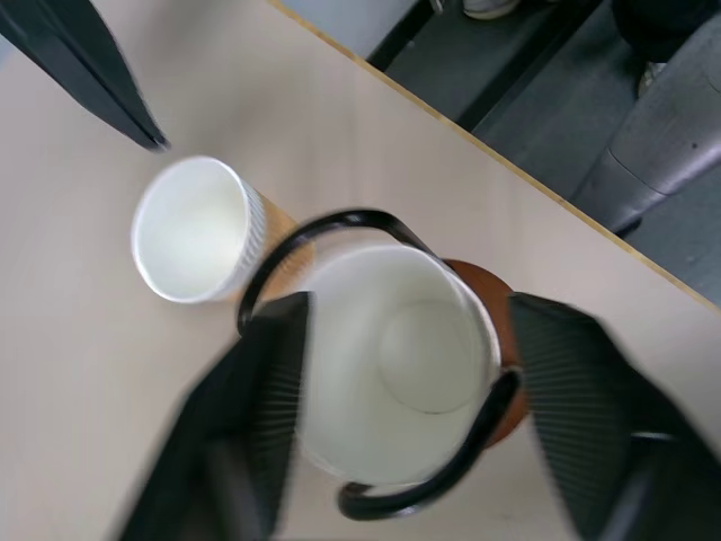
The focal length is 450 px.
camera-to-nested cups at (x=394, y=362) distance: 23.8 cm
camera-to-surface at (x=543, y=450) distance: 9.0 cm
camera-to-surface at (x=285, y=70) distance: 31.9 cm
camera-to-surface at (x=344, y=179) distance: 28.8 cm
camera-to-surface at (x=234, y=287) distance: 22.2 cm
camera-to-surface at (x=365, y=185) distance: 28.3 cm
